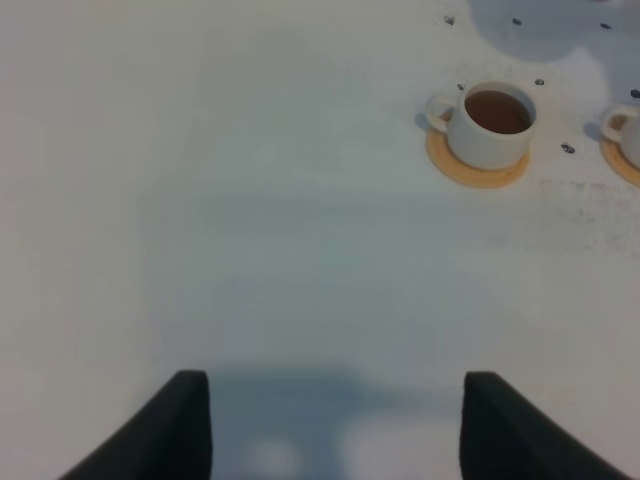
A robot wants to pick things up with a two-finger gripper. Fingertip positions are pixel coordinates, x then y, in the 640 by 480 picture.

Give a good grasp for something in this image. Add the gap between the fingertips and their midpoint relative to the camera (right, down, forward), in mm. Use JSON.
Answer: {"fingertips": [[416, 134], [537, 137]], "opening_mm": 86, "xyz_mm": [106, -75, 423]}

